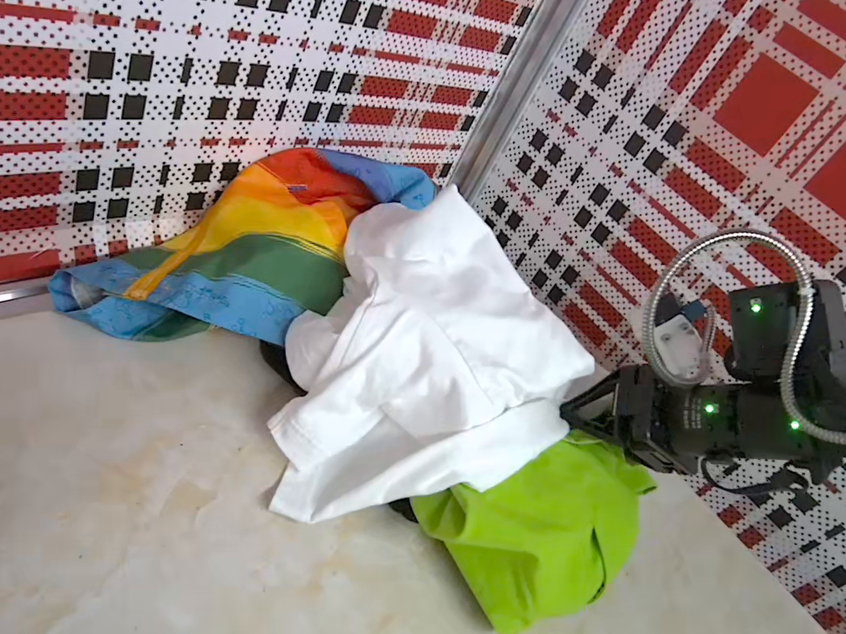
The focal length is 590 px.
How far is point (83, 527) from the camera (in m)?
0.387
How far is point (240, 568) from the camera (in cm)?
41.3
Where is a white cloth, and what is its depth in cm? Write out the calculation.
Pixel: (438, 367)
Edge pixels: (290, 463), (520, 278)
Apparent size = √((520 − 290)² + (463 − 278)²) = 295 px
Physical size ≈ 24.3 cm
Depth = focal length × physical size / apparent size = 590 × 24.3 / 295 = 48.6 cm
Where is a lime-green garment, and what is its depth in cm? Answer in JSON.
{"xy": [537, 537], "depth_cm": 42.4}
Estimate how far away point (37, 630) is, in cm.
34.0
